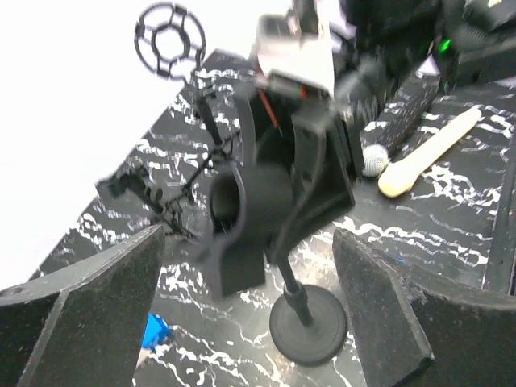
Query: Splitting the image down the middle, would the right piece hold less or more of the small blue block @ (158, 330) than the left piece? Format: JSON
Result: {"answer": "less"}
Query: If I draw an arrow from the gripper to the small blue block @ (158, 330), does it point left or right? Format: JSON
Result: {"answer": "left"}
